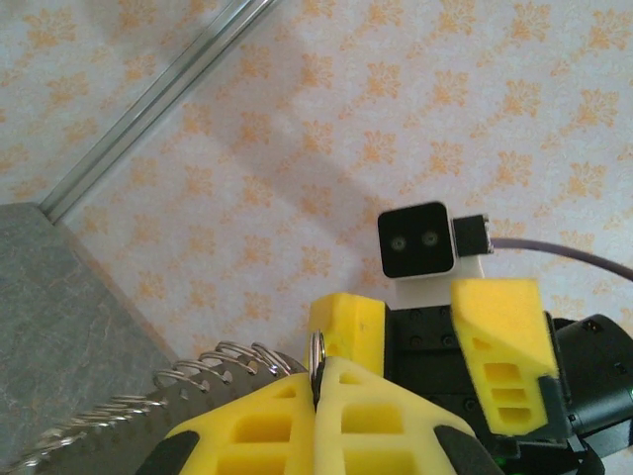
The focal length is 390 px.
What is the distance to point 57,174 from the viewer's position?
59.4 cm

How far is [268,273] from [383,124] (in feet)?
0.94

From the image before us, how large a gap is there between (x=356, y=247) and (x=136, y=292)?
1.262 feet

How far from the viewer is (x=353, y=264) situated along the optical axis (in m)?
0.60

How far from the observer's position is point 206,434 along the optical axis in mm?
63

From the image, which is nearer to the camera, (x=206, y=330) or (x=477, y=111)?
(x=477, y=111)

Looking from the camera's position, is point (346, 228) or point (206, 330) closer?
point (346, 228)

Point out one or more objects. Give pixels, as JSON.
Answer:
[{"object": "keyring", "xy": [317, 350]}]

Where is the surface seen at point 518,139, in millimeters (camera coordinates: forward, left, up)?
(532, -285, 137)

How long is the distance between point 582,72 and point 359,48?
11.57 inches

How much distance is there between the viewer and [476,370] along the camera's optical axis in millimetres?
127

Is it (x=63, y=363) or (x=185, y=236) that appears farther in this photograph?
(x=185, y=236)

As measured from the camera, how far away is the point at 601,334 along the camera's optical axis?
8.78 inches

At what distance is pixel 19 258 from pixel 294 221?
38.2cm

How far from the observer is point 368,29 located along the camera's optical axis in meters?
0.54

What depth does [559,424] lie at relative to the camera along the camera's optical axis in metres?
0.13

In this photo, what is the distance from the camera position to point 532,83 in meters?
0.52

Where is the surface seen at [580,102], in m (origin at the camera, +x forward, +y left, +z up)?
(0.511, -0.356, 0.180)
